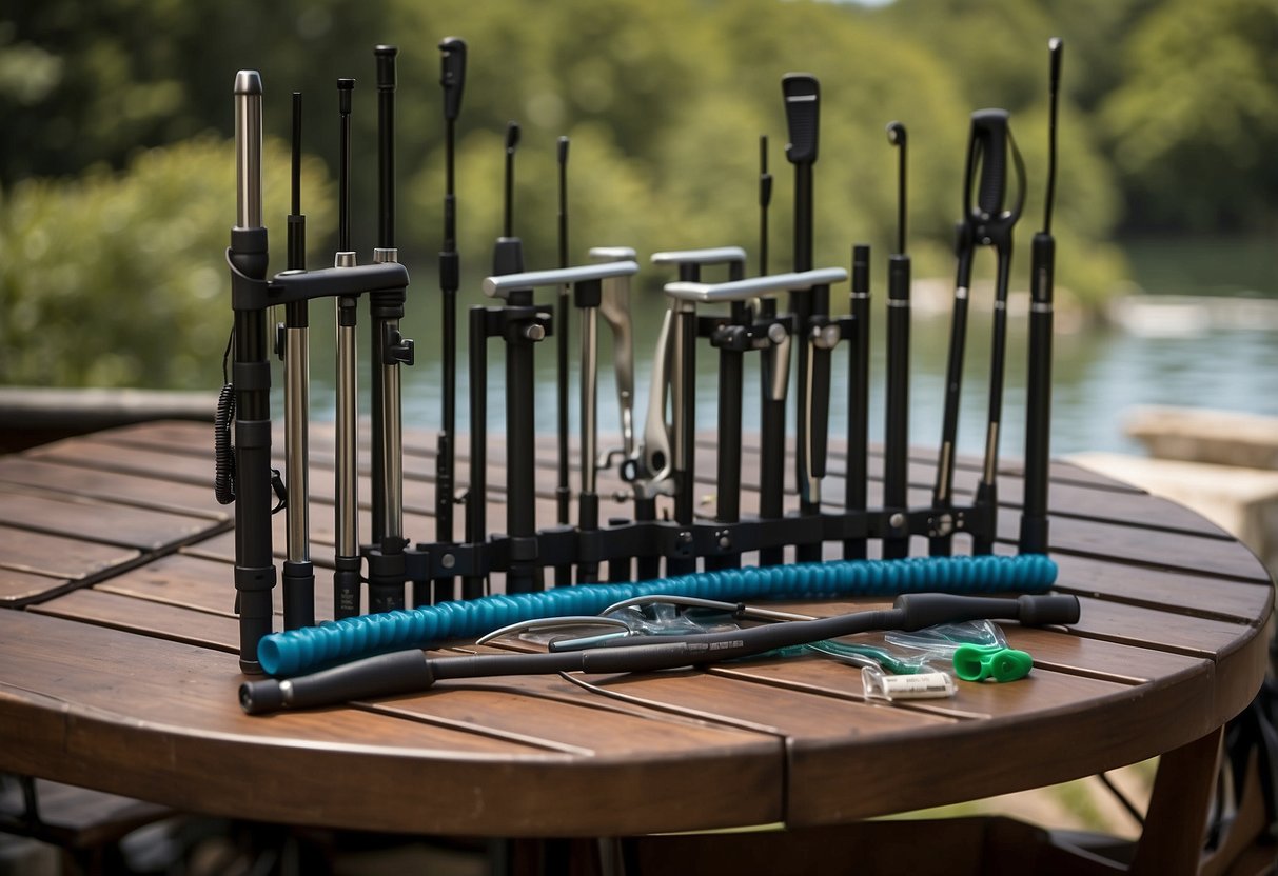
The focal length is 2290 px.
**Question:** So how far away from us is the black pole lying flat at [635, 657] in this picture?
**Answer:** 2.06 meters

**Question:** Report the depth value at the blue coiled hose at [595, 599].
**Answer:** 2.22 meters

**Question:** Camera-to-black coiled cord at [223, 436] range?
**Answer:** 2.00 meters

